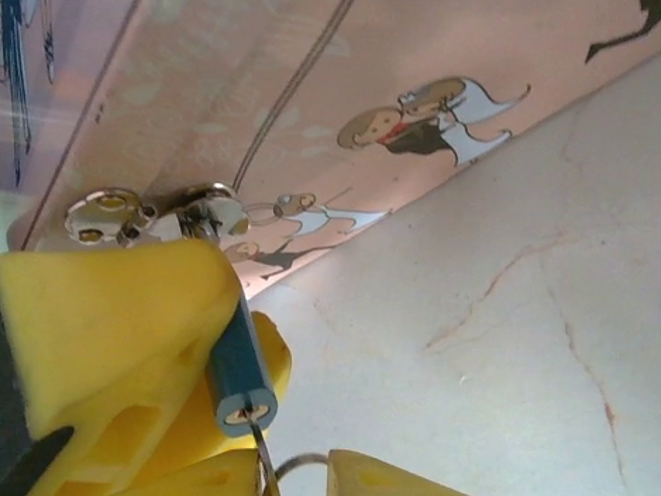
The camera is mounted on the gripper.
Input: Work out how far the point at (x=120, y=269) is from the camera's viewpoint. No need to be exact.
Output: The camera is 8 cm from the point at (x=120, y=269).
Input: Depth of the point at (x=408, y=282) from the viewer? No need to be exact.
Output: 14 cm.
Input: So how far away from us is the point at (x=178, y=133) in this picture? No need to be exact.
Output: Its depth is about 9 cm.
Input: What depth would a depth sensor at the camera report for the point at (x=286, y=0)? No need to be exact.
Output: About 7 cm.
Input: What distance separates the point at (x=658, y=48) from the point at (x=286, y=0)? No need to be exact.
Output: That's roughly 7 cm.
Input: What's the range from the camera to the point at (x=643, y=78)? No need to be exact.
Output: It's roughly 10 cm from the lens.
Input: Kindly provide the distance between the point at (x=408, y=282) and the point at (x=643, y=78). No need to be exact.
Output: I get 7 cm.
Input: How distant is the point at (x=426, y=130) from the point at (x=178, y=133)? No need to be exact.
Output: About 5 cm apart.
